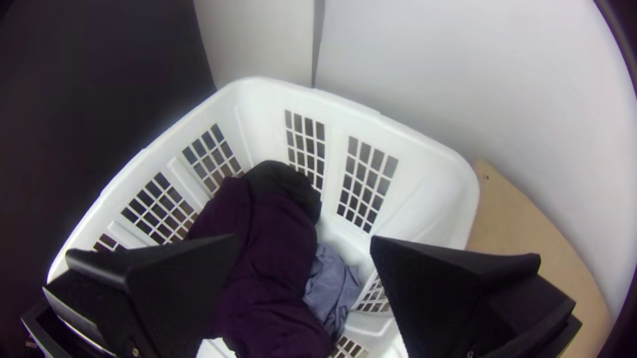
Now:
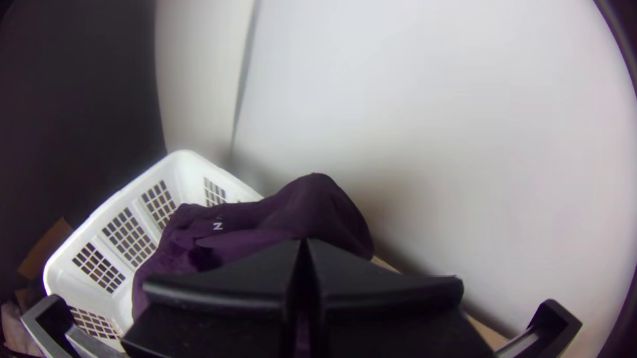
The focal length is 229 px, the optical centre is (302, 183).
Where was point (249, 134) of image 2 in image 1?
[340, 57]
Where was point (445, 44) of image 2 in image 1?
out of view
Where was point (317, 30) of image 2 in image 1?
out of view
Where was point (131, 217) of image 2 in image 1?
[168, 188]
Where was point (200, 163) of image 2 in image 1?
[278, 89]
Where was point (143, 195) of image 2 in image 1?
[186, 150]
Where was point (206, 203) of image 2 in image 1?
[289, 155]
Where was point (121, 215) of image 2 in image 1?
[150, 186]
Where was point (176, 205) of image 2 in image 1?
[241, 165]
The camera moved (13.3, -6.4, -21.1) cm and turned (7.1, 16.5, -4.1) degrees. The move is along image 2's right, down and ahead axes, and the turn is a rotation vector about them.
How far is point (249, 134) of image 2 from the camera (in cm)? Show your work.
In image 1: (340, 57)
Lens distortion: too large to triangulate
Estimated depth ~ 69.5 cm
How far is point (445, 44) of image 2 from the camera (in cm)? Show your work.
In image 1: out of view, so can't triangulate
Estimated depth ~ 28.8 cm
